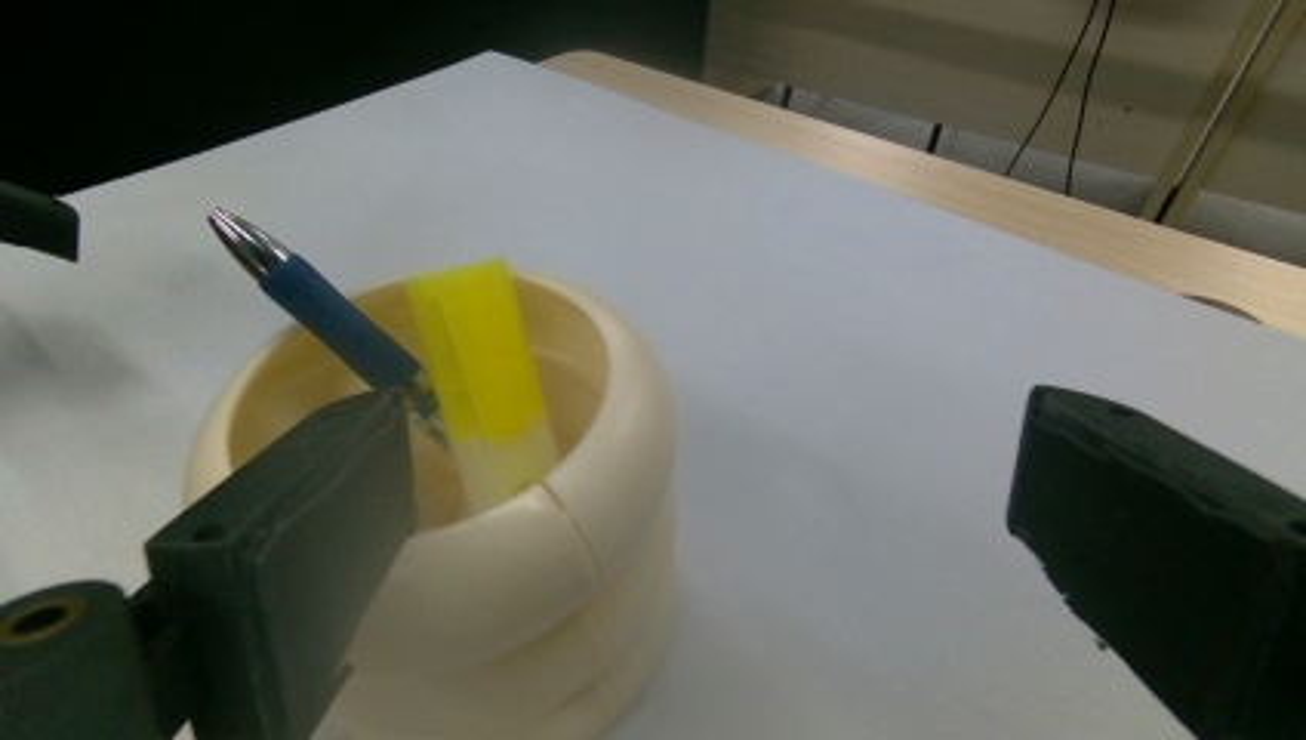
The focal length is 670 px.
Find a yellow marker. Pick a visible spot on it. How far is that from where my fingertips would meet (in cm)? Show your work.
Where the fingertips would meet: at (704, 408), depth ~ 11.2 cm
Yellow marker: at (463, 303), depth ~ 15.1 cm
Forward = object depth - fingertip depth = 15.1 - 11.2 = 3.9 cm
Right of the fingertips ~ -5.1 cm
Down from the fingertips ~ -2.1 cm
Distance = sqrt(forward**2 + right**2 + down**2) = sqrt(3.9**2 + (-5.1)**2 + (-2.1)**2) = 6.8 cm
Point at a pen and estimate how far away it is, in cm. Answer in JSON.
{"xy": [291, 285], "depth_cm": 14.1}
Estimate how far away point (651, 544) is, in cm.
15.1
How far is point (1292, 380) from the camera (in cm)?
26.4
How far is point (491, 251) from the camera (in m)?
0.351
